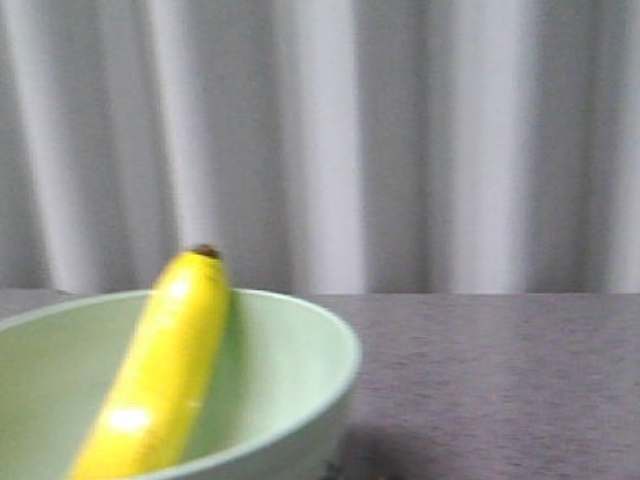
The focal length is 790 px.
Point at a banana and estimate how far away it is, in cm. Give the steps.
Location: (140, 433)
Endpoints: (123, 358), (204, 395)
Span in pixels = sqrt((204 - 123)**2 + (395 - 358)**2) = 89 px
Physical span ~ 4.3 cm
Distance from the camera = focal length * physical span / span in pixels = 790 * 4.3 / 89 = 38.2 cm
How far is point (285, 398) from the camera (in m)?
0.411
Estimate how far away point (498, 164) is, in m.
0.660
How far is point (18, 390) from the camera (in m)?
0.394
